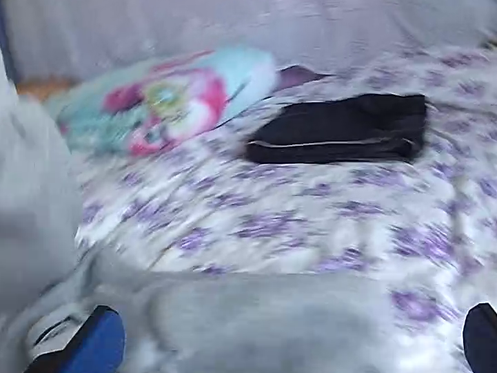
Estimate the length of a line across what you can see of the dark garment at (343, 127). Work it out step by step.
Actual span: about 25.7 cm
Endpoints: (258, 130), (425, 126)
Span in the image = sqrt((425 - 258)^2 + (130 - 126)^2) = 167 px
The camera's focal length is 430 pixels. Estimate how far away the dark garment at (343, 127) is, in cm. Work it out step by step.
Distance from the camera = focal length * actual span / span in the image = 430 * 25.7 / 167 = 66.2 cm
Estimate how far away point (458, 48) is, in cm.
79.1
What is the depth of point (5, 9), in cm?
106.8
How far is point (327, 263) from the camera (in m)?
0.351
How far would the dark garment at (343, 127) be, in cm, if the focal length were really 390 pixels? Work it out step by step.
Distance from the camera = focal length * actual span / span in the image = 390 * 25.7 / 167 = 60.0 cm
